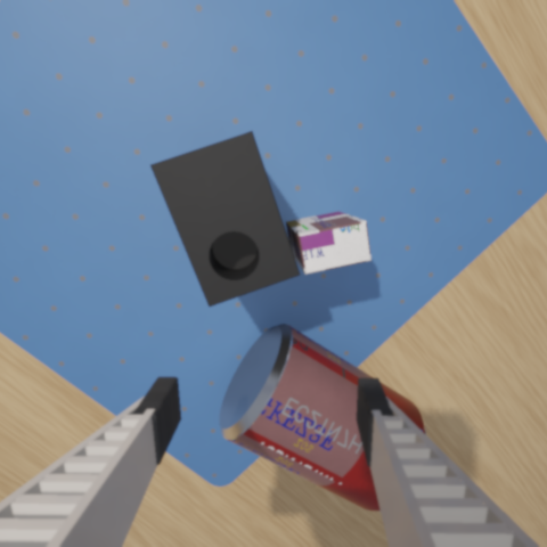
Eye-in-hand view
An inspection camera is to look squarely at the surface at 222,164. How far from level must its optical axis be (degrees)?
90
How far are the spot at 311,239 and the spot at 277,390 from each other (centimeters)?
7.8
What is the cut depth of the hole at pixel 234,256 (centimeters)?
2.2
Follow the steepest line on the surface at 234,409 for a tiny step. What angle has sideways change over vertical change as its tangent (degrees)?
0
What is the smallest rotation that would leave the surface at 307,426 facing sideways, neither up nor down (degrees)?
79
